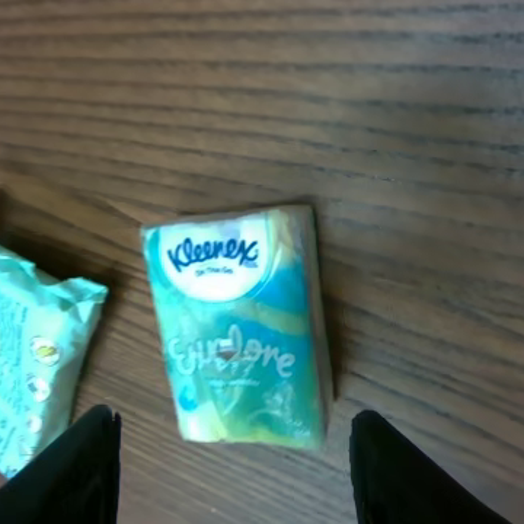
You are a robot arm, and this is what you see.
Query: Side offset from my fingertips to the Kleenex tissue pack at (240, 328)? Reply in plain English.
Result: The off-center distance of the Kleenex tissue pack at (240, 328) from the gripper centerline is 0.2 cm left.
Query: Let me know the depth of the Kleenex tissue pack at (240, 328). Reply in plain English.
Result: The camera sees the Kleenex tissue pack at (240, 328) at a depth of 13.7 cm.
